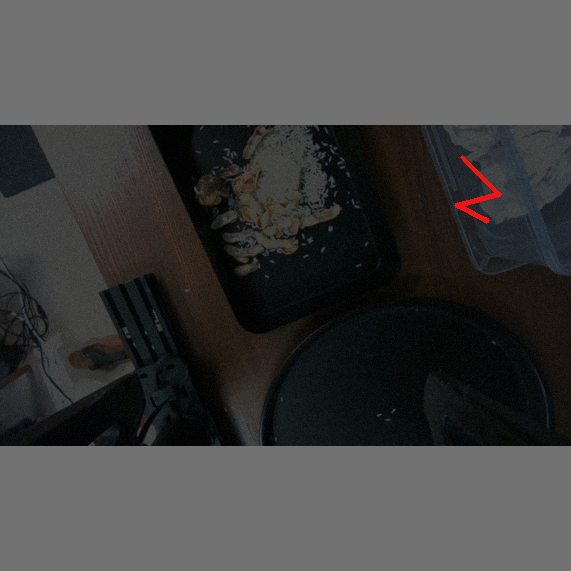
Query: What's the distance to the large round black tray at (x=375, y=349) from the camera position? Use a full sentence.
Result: From where the picture was taken, the large round black tray at (x=375, y=349) is about 14.1 inches away.
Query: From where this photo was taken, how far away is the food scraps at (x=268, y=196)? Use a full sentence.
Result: In this image, the depth of the food scraps at (x=268, y=196) is roughly 12.9 inches.
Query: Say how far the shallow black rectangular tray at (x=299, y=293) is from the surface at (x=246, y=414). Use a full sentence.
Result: The distance separating the shallow black rectangular tray at (x=299, y=293) and the surface at (x=246, y=414) is roughly 6.9 inches.
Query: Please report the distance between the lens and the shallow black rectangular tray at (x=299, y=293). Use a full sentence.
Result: Looking through the camera, the shallow black rectangular tray at (x=299, y=293) is about 13.9 inches away.
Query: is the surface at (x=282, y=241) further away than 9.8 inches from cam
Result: Yes.
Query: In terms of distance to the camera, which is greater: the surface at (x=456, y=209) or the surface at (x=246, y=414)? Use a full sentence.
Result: Between the surface at (x=456, y=209) and the surface at (x=246, y=414), the one lying at greater depth is the surface at (x=246, y=414).
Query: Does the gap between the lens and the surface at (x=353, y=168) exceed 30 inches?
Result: No.
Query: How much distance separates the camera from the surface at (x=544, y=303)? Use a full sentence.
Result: Relative to the camera, the surface at (x=544, y=303) sits at a depth of 13.8 inches.
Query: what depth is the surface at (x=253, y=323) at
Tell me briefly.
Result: The surface at (x=253, y=323) is at a depth of 13.6 inches.
